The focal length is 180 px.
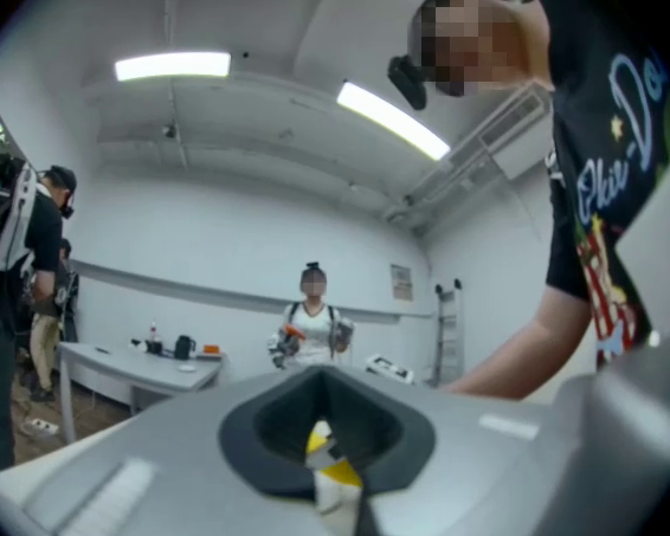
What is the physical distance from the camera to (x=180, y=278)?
145.2 centimetres

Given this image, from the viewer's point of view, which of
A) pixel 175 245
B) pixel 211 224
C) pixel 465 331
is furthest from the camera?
pixel 465 331

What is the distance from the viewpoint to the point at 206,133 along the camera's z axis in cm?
164.0

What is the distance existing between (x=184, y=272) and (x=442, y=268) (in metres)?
3.662

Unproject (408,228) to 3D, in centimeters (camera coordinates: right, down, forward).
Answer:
(141.2, -75.0, 328.1)

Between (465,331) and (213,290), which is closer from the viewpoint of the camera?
(213,290)

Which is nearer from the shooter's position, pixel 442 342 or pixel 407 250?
pixel 442 342

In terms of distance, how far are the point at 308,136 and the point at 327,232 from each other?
126.5 cm

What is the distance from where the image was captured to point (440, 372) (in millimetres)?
2299

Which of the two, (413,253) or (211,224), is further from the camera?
(413,253)

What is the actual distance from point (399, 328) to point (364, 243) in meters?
1.370

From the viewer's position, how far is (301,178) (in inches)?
91.31

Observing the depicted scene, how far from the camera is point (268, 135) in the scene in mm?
1868

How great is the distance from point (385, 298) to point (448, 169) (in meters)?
2.041

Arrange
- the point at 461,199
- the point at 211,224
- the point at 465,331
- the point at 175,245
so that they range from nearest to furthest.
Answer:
the point at 175,245 → the point at 211,224 → the point at 465,331 → the point at 461,199

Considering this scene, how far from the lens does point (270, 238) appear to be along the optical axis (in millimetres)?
2034

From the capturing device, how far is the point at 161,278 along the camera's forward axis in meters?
1.357

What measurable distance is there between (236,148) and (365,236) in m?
2.104

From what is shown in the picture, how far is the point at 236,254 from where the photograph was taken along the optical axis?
179.4 centimetres

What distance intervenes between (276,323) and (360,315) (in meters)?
1.080

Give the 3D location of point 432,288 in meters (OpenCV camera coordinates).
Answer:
(1.729, 0.341, 2.962)

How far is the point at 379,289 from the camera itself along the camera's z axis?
247.4 cm

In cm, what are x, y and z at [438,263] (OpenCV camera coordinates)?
(182.2, -9.6, 294.0)
